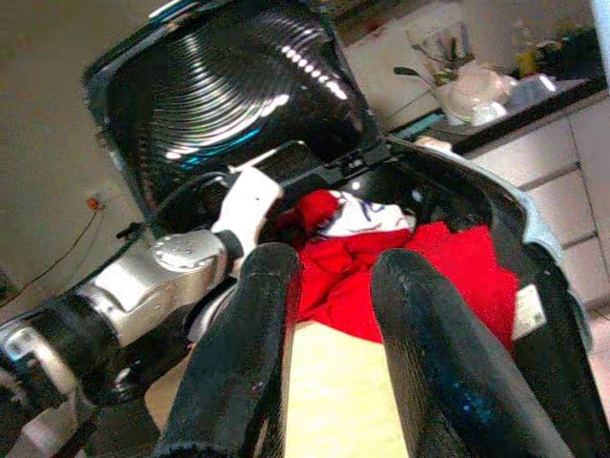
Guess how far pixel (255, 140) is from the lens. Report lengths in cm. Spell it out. sixty-eight centimetres
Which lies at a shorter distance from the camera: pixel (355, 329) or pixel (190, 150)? pixel (355, 329)
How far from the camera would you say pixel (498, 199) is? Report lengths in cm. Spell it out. forty centimetres
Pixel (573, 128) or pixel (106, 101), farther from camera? pixel (573, 128)
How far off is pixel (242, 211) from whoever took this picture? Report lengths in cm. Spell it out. forty centimetres
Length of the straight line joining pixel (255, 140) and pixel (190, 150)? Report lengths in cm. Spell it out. twelve centimetres
